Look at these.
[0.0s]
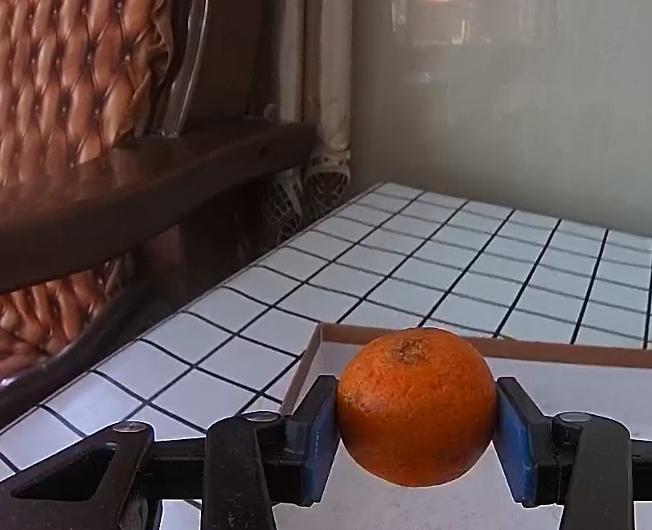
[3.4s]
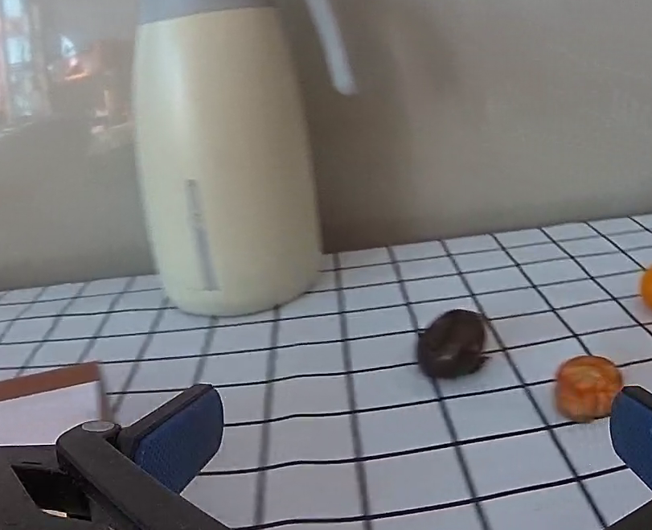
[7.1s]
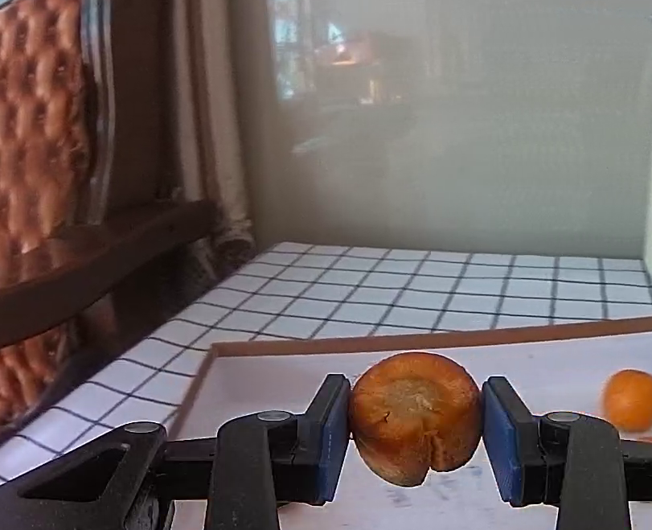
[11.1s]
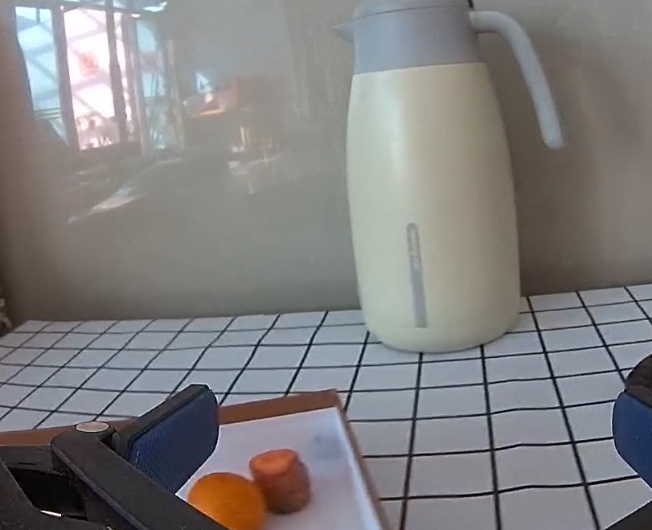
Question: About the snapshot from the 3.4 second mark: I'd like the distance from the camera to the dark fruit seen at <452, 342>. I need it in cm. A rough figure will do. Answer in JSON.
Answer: {"answer_cm": 32}

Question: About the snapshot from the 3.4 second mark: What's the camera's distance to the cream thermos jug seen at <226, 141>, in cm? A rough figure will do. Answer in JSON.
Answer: {"answer_cm": 40}

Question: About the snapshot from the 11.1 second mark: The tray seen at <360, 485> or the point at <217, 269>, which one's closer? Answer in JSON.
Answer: {"answer": "tray seen at <360, 485>"}

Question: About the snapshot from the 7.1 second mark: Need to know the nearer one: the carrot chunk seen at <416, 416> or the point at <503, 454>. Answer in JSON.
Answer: {"answer": "point at <503, 454>"}

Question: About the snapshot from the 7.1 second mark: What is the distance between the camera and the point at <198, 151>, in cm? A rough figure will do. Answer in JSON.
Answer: {"answer_cm": 73}

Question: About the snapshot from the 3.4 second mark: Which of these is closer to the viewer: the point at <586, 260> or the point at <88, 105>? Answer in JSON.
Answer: {"answer": "point at <586, 260>"}

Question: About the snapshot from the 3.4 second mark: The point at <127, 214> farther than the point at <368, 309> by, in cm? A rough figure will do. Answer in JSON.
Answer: {"answer_cm": 13}

